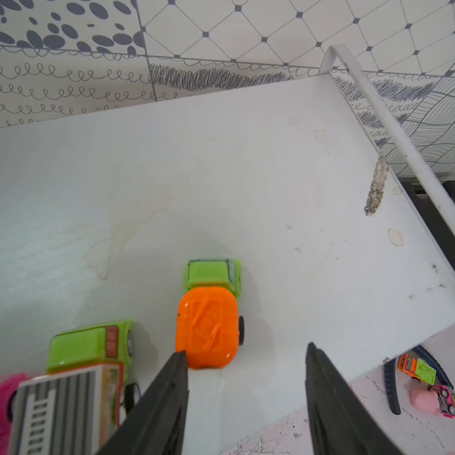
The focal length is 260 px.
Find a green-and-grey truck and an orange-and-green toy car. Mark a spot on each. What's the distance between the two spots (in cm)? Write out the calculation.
Green-and-grey truck: pixel (90, 346), depth: about 9.8 cm
Orange-and-green toy car: pixel (210, 315), depth: about 10.2 cm
Offset in the image plane: about 4.6 cm
Depth offset = 10.2 - 9.8 = 0.4 cm
Straight-line distance = sqrt(offset in the image plane^2 + depth offset^2) = sqrt(4.6^2 + 0.4^2) = 4.6 cm
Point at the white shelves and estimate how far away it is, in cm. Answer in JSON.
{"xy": [243, 177], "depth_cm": 16.9}
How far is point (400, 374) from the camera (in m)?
0.456
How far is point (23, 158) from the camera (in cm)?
15.2
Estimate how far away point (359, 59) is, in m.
0.337
